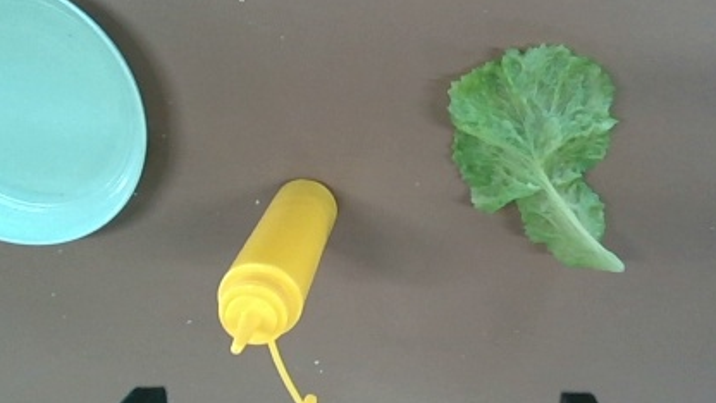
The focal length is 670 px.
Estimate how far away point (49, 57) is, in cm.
46.3
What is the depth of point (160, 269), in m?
0.53
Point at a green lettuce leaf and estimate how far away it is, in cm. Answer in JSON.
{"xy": [534, 123], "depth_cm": 44.7}
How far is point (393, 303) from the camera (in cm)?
52.5
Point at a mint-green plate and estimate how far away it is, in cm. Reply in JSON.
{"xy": [6, 111], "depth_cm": 48.0}
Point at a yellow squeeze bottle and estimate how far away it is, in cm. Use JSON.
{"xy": [265, 283], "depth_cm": 35.9}
